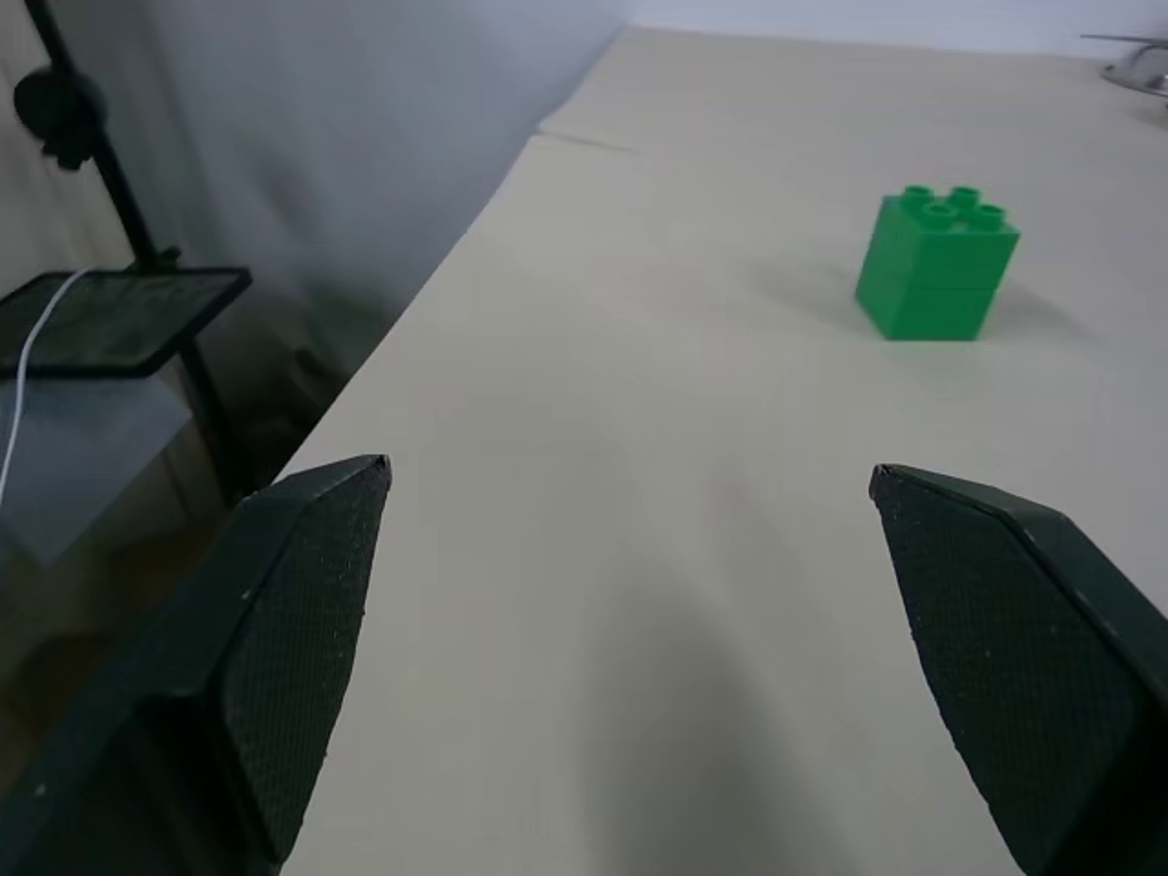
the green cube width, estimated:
0.046 metres
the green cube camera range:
0.232 metres
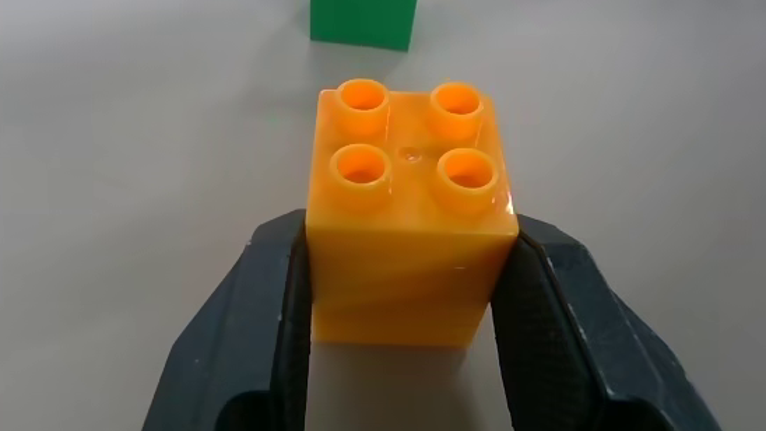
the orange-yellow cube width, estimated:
0.032 metres
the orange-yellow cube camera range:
0.085 metres
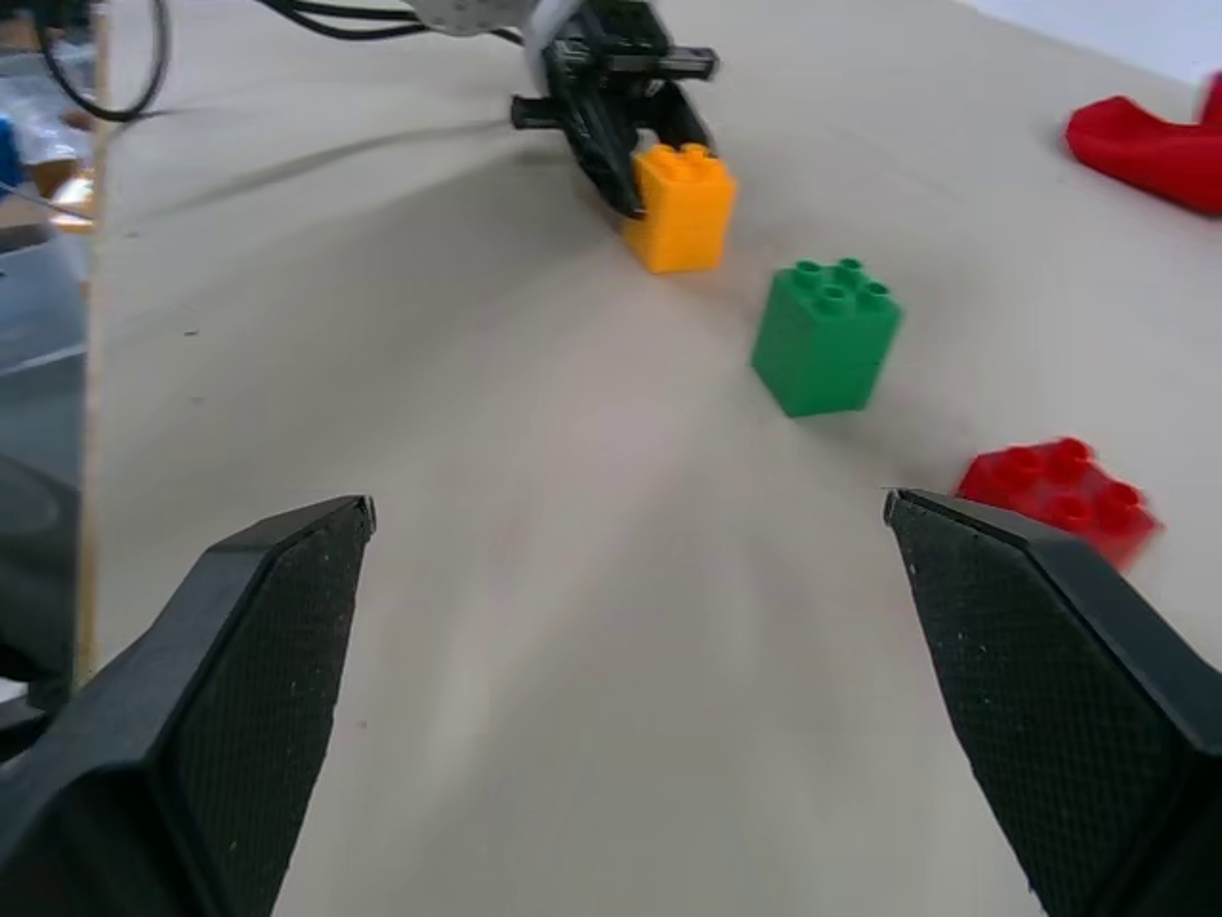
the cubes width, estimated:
0.040 metres
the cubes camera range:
0.224 metres
